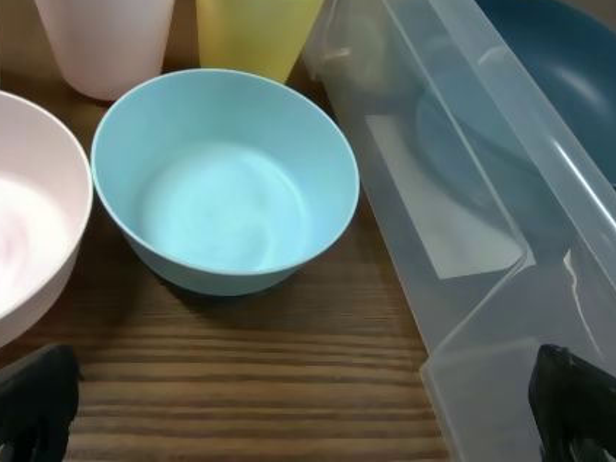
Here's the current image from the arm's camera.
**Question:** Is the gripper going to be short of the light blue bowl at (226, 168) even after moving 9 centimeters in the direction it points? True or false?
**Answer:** true

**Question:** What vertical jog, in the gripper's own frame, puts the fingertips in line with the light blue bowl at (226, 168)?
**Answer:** 2.9 centimeters down

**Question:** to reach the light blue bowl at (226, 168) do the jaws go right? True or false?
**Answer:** false

